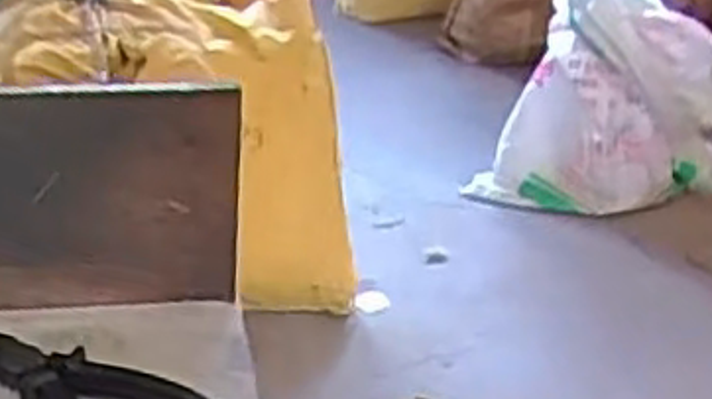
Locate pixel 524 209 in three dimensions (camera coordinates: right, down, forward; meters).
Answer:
(0.341, 0.021, 2.608)

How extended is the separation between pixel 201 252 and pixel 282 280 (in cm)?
144.4

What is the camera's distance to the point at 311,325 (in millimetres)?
2118

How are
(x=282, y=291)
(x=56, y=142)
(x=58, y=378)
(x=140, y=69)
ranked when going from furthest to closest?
(x=282, y=291) → (x=140, y=69) → (x=56, y=142) → (x=58, y=378)

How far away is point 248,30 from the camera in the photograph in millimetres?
2203

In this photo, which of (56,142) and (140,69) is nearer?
(56,142)

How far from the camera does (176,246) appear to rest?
62.4 centimetres

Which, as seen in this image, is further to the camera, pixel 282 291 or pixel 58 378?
pixel 282 291

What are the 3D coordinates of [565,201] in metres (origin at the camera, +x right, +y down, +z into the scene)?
(0.422, 0.005, 2.602)

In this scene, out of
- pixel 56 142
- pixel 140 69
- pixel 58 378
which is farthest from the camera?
pixel 140 69

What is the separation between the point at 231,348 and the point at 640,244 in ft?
6.655

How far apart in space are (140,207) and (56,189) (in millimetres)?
42

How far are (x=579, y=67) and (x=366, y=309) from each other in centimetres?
70.6

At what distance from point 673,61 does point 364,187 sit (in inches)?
26.12

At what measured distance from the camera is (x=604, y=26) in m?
2.489

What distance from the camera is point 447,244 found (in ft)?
8.105

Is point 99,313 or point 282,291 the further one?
point 282,291

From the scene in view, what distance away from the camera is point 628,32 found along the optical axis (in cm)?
253.1

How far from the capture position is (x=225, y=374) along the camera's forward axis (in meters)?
0.565

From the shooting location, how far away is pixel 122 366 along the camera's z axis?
1.827ft

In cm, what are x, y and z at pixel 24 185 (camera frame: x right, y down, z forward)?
(-15.9, -0.7, 59.2)

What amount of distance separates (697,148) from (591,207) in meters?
0.301

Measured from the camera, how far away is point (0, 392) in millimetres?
542
